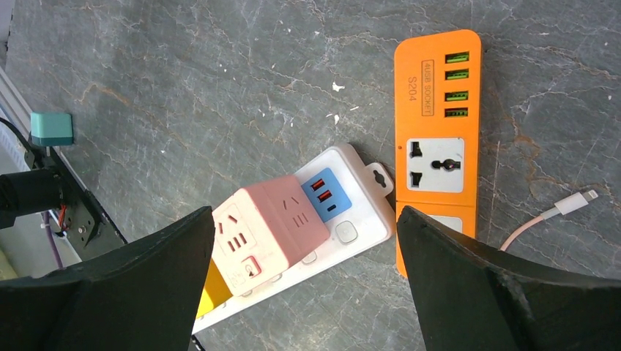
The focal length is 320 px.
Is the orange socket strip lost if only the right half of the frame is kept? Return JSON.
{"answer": "no"}
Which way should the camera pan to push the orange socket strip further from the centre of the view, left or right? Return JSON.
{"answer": "left"}
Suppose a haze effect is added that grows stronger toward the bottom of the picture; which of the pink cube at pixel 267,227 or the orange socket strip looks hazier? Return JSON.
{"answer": "the pink cube"}
